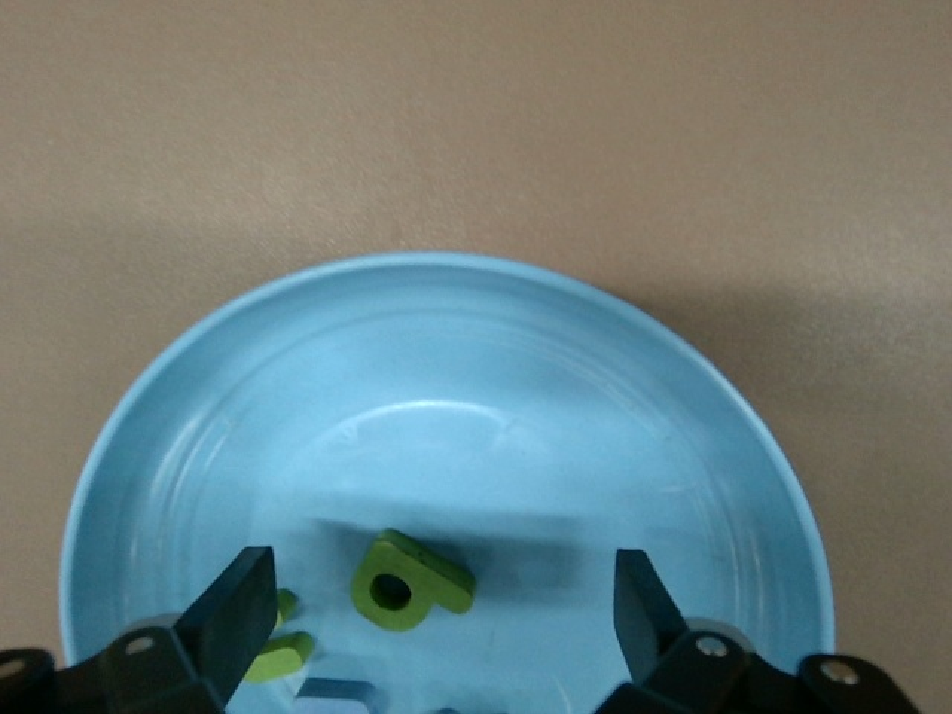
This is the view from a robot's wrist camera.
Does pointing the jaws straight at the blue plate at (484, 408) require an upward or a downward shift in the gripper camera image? Up.
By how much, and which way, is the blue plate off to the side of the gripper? Right 0.4 inches.
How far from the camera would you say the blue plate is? Around 6.3 inches.
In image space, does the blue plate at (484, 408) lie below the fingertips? No.
